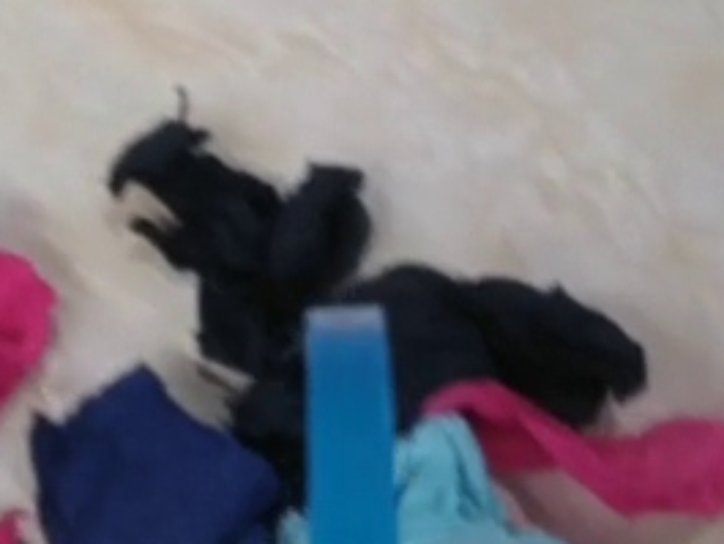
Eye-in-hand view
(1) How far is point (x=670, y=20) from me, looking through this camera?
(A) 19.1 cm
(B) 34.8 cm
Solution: B
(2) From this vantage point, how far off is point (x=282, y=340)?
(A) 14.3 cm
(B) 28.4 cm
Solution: B
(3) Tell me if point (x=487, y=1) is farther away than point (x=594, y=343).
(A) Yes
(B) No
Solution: A
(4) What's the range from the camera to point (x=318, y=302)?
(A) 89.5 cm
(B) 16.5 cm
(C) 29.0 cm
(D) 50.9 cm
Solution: C
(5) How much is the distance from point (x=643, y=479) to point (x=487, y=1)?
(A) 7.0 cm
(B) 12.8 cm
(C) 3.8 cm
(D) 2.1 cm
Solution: B
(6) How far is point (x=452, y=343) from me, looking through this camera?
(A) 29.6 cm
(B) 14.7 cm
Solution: A
